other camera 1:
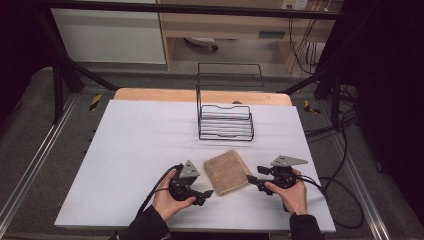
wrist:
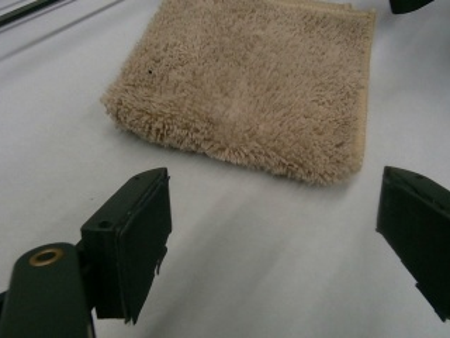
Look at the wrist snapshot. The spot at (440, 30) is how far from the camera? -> 22.5 centimetres
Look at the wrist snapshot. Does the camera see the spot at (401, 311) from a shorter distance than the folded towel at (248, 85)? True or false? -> true
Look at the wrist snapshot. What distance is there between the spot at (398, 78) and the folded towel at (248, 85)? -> 10.9 centimetres
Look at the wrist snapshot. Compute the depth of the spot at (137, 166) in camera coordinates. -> 15.1 centimetres
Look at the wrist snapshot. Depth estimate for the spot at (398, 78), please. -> 19.5 centimetres
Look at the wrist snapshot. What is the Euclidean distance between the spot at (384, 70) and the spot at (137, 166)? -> 16.9 centimetres
